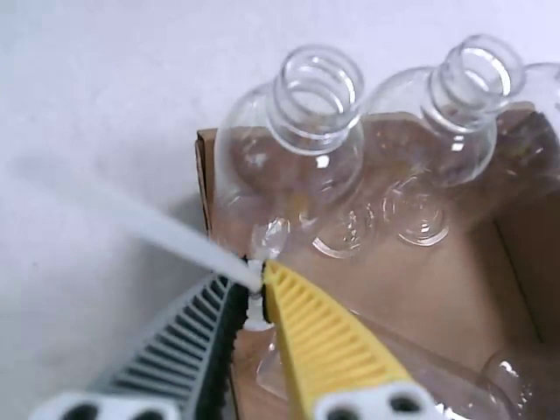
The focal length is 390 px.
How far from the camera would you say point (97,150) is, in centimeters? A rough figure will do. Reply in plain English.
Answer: Relative to the camera, point (97,150) sits at a depth of 20 cm.
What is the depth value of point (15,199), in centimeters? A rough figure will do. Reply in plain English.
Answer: The camera sees point (15,199) at a depth of 18 cm.
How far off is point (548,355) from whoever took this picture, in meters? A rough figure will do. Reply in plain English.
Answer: The depth of point (548,355) is 0.20 m.
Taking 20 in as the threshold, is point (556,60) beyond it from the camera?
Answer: no
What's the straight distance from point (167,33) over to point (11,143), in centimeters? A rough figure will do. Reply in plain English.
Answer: In the real scene, point (167,33) and point (11,143) are separated by 11 cm, point to point.
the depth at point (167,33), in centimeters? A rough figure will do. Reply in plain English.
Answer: Point (167,33) sits 24 cm from the camera.
